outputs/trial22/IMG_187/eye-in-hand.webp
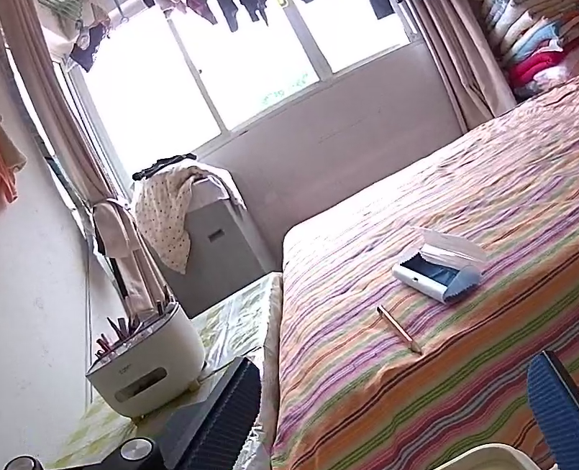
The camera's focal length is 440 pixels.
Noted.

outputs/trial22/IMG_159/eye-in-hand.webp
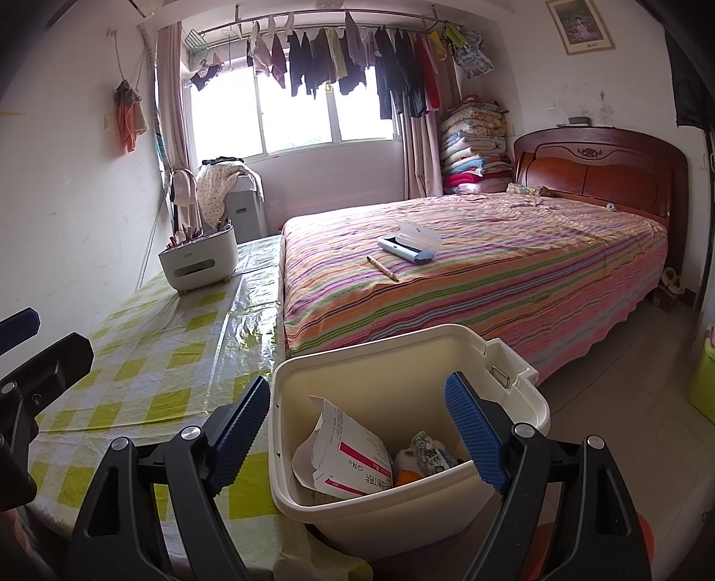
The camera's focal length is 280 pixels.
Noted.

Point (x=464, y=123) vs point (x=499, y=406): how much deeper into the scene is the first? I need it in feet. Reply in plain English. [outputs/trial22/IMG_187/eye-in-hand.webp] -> The depth gap between point (x=499, y=406) and the farther point (x=464, y=123) is 7.8 feet.
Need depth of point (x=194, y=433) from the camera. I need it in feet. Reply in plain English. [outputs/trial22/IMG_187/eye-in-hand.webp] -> Looking through the camera, point (x=194, y=433) is about 0.3 feet away.
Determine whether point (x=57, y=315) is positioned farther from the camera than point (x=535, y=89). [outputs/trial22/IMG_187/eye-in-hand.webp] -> no
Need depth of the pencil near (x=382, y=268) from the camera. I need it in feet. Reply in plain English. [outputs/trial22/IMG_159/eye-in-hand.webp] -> The pencil near (x=382, y=268) appears at a camera distance of 1.6 feet.
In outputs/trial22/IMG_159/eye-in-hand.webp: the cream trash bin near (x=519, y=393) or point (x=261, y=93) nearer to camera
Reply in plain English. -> When the cream trash bin near (x=519, y=393) and point (x=261, y=93) are compared by distance to the camera, the closer is the cream trash bin near (x=519, y=393).
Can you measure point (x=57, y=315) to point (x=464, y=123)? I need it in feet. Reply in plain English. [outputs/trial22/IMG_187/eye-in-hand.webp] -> Taking depth into account, point (x=57, y=315) and point (x=464, y=123) are 8.6 feet apart.
